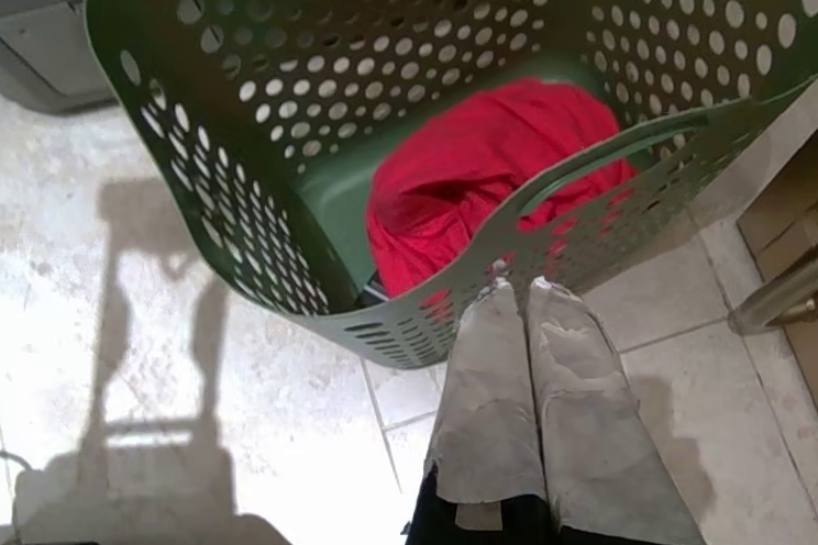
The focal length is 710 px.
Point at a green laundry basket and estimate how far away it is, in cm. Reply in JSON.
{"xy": [287, 48], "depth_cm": 52.8}
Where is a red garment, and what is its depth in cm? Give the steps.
Pixel: (521, 125)
Endpoints: (369, 245), (575, 85)
Size in the image = √((575 − 369)² + (245 − 85)²) = 261 px
Actual size ≈ 23.8 cm
Depth = focal length × actual size / size in the image = 710 × 23.8 / 261 = 64.7 cm
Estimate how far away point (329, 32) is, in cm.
54.0
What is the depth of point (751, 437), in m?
0.642
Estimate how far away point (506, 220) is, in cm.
33.6
